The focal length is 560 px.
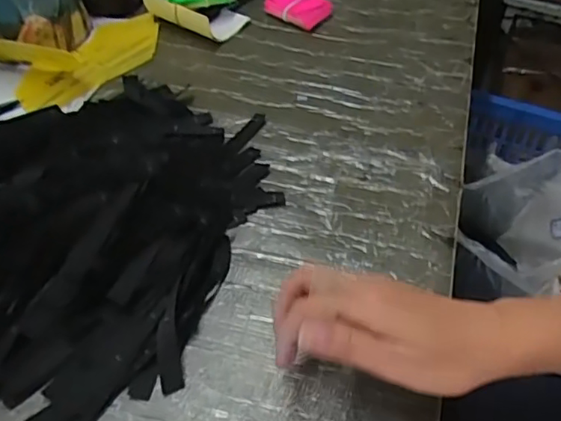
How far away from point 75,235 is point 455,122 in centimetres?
35.5

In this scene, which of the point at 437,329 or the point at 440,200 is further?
the point at 440,200

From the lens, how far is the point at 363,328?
0.31 metres

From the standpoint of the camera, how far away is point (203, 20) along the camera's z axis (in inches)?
23.85

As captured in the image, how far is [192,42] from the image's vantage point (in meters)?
0.62

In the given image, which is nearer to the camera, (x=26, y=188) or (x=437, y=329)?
(x=437, y=329)

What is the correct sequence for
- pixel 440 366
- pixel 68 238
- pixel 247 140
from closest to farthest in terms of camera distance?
1. pixel 440 366
2. pixel 68 238
3. pixel 247 140

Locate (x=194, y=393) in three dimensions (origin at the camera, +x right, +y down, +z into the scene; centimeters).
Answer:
(-5.7, 12.2, 38.3)

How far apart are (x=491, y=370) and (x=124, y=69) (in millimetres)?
466

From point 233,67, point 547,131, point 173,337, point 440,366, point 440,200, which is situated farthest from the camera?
point 547,131

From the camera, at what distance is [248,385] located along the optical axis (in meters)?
0.39

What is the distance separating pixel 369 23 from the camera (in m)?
0.65

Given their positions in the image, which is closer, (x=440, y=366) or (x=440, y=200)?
(x=440, y=366)

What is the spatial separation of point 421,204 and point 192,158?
204 millimetres

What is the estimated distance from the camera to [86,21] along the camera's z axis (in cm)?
63.3

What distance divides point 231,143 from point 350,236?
149 millimetres

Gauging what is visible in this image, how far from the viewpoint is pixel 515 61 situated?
1185 mm

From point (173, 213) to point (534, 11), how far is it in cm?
94.7

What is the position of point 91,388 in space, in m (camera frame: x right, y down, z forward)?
(-0.123, 0.117, 0.382)

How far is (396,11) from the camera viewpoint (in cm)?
67.6

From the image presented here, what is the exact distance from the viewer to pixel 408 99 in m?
0.56

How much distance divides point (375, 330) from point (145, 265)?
19.2cm

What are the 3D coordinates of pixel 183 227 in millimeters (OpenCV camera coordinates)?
(-74, 13, 444)
